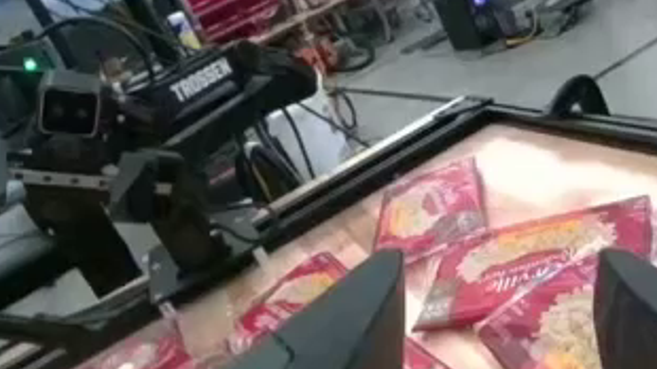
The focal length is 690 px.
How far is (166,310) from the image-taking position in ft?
2.241

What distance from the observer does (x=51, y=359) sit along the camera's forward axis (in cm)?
69.4

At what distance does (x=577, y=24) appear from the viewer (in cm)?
398.8

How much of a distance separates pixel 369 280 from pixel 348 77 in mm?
5130

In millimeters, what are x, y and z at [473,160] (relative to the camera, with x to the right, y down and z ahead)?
(143, -24, 663)

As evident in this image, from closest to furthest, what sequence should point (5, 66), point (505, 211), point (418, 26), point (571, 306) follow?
point (571, 306), point (505, 211), point (5, 66), point (418, 26)

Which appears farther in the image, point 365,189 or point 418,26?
point 418,26

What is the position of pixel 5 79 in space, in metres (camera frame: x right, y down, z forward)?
(-0.287, -0.096, 0.673)

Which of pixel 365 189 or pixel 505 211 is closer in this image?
pixel 505 211

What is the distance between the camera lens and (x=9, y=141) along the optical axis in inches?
24.68

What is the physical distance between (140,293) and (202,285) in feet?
0.206

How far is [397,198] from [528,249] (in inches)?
7.83

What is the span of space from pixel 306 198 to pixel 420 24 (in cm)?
480.3

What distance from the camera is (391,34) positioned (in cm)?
526.7

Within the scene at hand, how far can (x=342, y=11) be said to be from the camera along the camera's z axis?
16.872ft

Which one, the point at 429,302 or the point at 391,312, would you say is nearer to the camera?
the point at 391,312

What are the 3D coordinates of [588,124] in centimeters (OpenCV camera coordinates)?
(23.6, -5.5, 59.9)

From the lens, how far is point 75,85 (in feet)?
2.008

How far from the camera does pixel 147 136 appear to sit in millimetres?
676

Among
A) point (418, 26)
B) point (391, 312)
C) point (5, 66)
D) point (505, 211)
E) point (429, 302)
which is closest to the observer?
point (391, 312)

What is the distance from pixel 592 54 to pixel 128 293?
10.433 ft

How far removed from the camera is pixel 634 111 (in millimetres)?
2587

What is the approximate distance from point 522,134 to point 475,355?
13.09 inches
